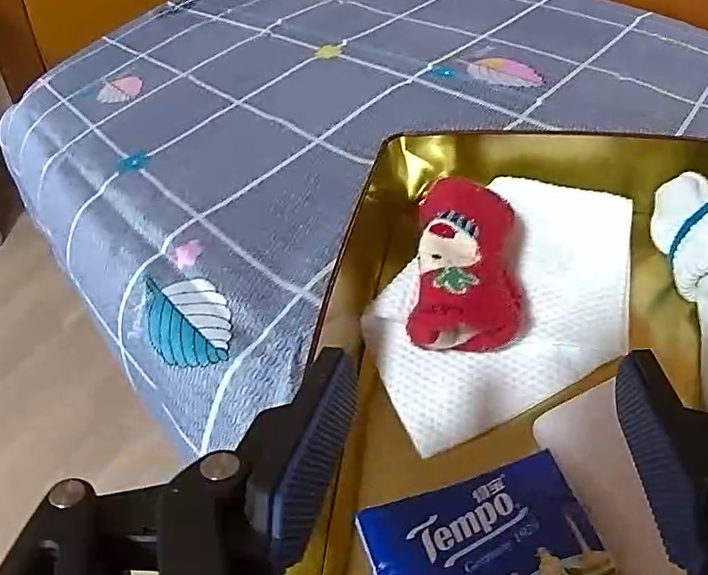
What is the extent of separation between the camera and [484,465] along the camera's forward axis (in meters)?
0.201

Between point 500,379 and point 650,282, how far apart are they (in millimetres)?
91

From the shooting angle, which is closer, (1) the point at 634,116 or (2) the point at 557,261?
(2) the point at 557,261

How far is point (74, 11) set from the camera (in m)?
1.335

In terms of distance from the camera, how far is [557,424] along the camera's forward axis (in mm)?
187

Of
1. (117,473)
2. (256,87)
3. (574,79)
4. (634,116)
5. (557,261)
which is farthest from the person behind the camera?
(117,473)

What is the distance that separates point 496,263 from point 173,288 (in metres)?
0.179

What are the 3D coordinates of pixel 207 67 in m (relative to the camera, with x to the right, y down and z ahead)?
(-0.147, -0.200, 0.480)

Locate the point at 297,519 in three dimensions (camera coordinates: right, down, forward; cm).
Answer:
(-1.0, 3.4, 7.5)

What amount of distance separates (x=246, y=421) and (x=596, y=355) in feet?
0.509

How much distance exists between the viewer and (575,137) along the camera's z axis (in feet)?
0.826

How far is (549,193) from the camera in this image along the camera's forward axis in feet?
0.859

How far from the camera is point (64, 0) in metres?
1.291

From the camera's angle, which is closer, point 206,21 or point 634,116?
point 634,116

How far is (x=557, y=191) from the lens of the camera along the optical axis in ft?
0.861

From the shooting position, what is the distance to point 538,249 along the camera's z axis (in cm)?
24.5

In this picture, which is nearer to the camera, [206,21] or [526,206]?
[526,206]

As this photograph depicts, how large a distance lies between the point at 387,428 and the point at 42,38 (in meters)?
1.639

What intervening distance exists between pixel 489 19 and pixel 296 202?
29.7cm

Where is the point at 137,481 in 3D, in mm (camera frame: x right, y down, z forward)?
(-367, 320, 816)

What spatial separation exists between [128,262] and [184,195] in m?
0.059

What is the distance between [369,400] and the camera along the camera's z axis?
0.230 metres

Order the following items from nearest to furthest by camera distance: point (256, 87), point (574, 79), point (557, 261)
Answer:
point (557, 261) → point (574, 79) → point (256, 87)
